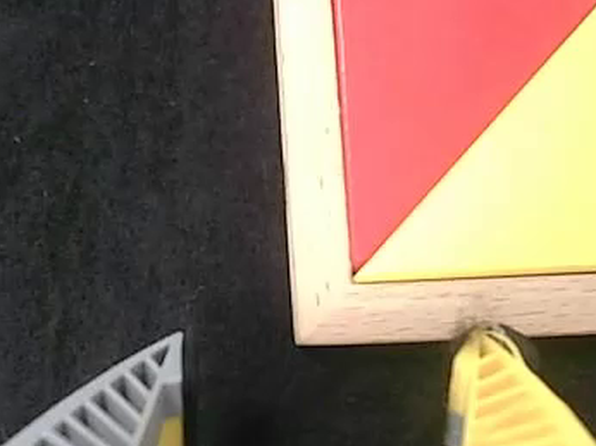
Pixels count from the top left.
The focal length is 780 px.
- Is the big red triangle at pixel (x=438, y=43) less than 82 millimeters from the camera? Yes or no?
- No
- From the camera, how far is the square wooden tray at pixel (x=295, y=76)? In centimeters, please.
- 13.9 centimeters
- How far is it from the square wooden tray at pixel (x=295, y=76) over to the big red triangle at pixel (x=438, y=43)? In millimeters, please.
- 25 millimeters
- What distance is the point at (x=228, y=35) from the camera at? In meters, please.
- 0.145 meters
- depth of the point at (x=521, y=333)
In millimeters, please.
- 137 millimeters
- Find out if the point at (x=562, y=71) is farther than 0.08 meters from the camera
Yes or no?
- Yes
